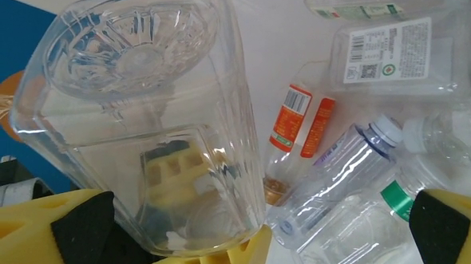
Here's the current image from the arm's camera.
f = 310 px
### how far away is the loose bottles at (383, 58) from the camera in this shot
About 30.8 cm

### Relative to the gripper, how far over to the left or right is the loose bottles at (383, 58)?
Right by 12.4 cm

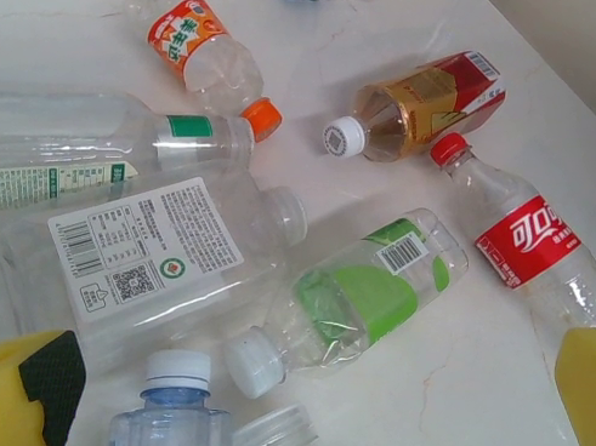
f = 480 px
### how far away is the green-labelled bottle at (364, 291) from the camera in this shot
About 26.6 cm

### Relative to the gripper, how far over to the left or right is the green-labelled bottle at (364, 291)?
Right by 2.8 cm

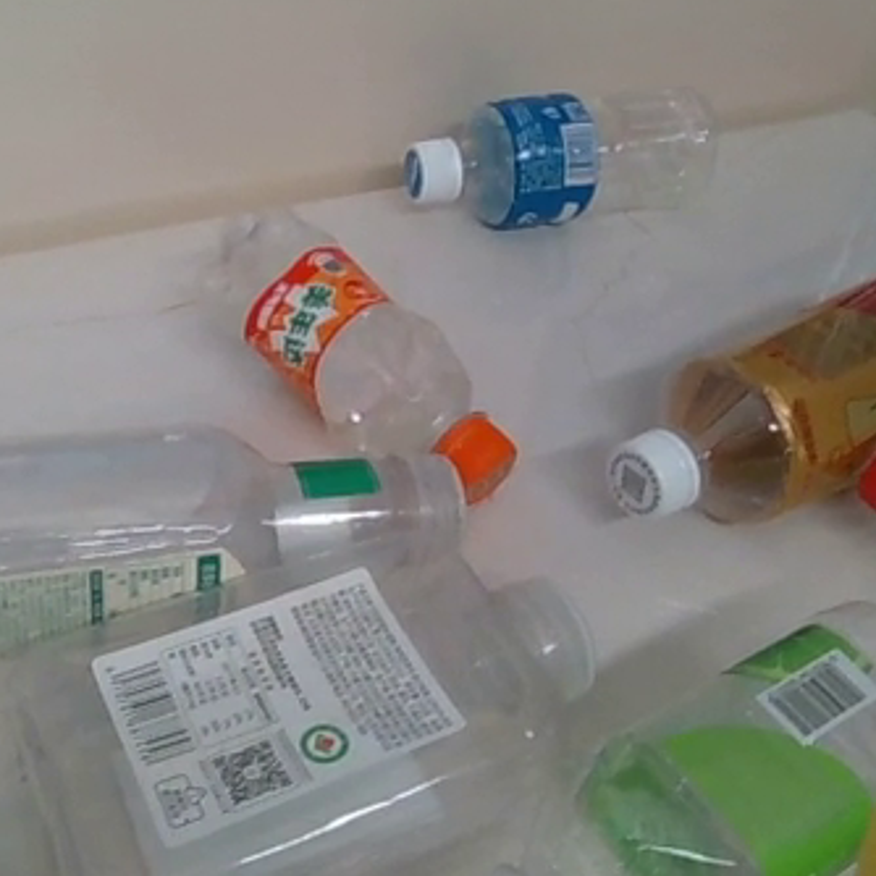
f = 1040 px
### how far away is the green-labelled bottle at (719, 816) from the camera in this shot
About 25.1 cm

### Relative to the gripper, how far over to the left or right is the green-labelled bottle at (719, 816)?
Right by 9.4 cm

